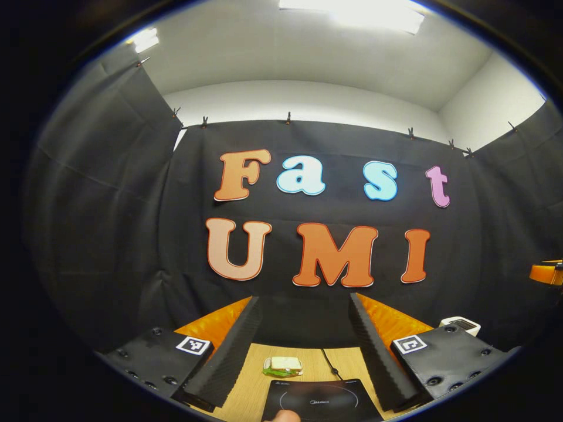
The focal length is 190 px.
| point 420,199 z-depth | 71.3 centimeters |
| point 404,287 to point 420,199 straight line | 47.4 centimeters |
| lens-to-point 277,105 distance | 186.8 centimeters |
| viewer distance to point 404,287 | 60.8 centimeters |
